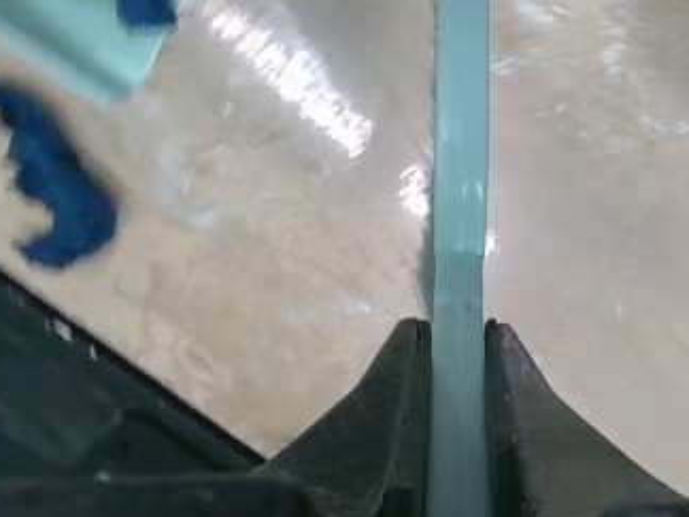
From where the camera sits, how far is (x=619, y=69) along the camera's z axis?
1.080ft

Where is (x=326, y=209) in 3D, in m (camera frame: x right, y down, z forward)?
(-0.007, -0.021, 0.367)

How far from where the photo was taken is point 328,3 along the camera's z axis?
0.332 m

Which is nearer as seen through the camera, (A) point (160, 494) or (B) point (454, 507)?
(A) point (160, 494)

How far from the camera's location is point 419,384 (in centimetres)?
11.2

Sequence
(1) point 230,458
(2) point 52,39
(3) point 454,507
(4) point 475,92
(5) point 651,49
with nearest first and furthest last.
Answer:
1. (3) point 454,507
2. (4) point 475,92
3. (2) point 52,39
4. (5) point 651,49
5. (1) point 230,458

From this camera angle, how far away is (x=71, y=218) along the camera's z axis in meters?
0.372

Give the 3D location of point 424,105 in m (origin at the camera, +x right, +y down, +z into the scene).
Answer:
(0.033, -0.063, 0.344)

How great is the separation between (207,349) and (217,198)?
0.075 m

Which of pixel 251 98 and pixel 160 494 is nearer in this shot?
pixel 160 494

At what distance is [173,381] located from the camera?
0.409 metres

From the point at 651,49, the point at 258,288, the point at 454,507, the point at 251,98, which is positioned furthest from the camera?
the point at 258,288

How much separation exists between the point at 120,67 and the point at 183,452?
22.3cm

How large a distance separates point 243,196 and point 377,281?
69mm

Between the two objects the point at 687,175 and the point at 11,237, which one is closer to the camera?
the point at 687,175

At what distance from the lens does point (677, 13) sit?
1.042ft

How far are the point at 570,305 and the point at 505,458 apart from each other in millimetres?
296

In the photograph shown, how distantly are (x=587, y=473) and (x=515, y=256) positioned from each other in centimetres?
29.0

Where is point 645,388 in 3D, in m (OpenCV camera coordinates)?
(0.144, 0.062, 0.387)

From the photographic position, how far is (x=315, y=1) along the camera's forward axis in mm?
333

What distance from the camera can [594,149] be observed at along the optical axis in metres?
0.343

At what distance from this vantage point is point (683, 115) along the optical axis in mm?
334

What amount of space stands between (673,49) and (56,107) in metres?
0.254
